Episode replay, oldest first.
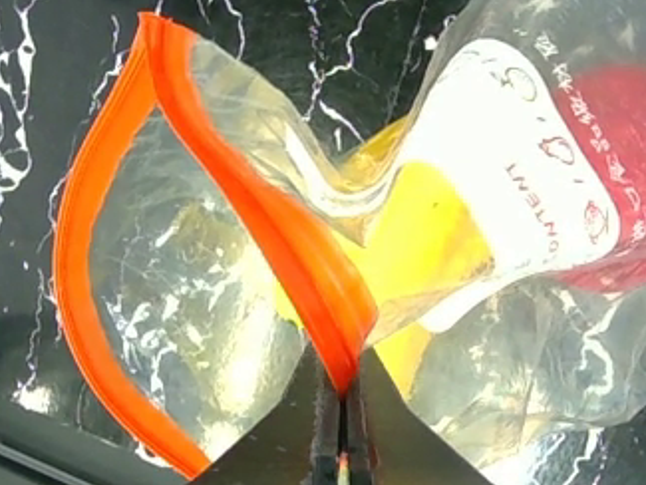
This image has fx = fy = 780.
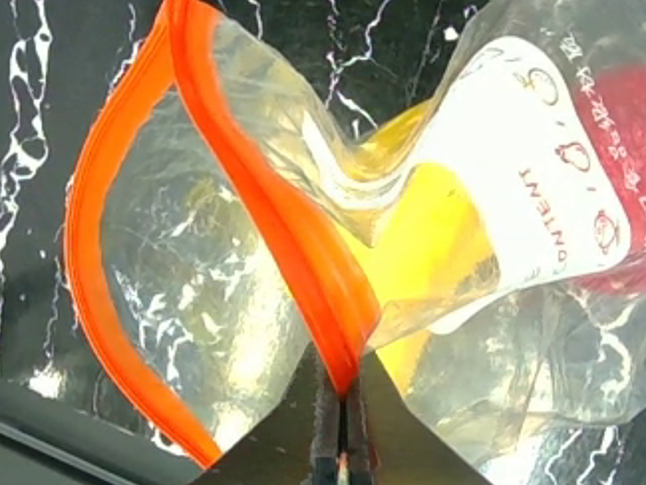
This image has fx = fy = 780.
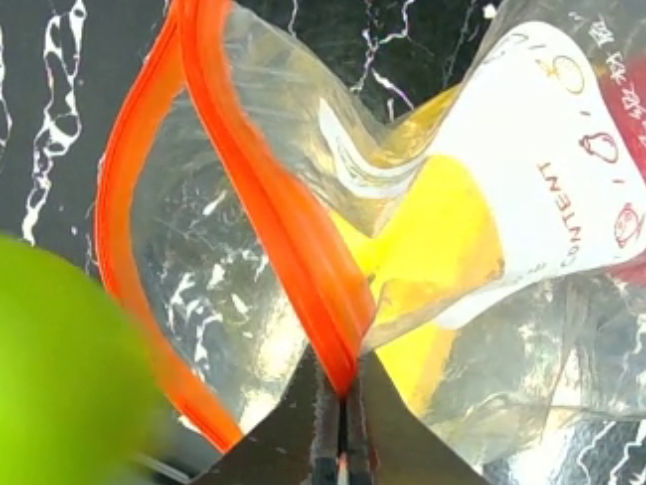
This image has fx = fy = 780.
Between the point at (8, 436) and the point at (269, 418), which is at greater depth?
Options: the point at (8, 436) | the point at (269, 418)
the point at (8, 436)
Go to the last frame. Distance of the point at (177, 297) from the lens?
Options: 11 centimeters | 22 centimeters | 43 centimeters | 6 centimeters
43 centimeters
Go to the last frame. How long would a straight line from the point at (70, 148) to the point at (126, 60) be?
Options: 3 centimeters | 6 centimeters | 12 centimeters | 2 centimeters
6 centimeters
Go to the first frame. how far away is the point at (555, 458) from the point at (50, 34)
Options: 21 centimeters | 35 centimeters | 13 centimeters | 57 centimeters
35 centimeters
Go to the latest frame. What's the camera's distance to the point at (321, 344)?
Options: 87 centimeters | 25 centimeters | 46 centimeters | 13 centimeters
13 centimeters
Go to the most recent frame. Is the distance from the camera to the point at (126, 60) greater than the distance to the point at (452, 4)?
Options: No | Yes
Yes
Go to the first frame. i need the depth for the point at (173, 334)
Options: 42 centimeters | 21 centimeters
42 centimeters
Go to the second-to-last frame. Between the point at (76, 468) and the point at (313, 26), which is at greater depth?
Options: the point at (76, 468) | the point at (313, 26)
the point at (76, 468)
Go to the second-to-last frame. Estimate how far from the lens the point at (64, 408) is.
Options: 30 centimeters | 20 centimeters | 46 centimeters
46 centimeters
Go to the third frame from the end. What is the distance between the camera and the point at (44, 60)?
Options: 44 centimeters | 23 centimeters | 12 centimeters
44 centimeters
